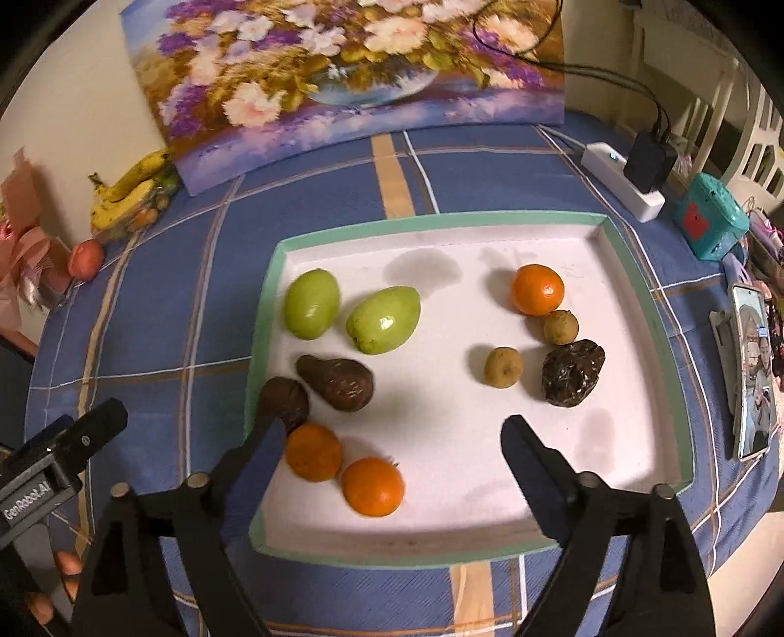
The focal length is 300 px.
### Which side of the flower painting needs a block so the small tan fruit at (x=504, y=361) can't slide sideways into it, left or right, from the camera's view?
Right

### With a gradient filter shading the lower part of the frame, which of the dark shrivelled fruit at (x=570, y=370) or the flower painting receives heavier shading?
The dark shrivelled fruit

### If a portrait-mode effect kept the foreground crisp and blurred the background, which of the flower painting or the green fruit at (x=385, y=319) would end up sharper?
The green fruit

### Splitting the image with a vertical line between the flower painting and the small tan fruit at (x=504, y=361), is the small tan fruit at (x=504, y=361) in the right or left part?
Right

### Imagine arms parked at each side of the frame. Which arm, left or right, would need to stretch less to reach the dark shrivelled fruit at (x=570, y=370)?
Right

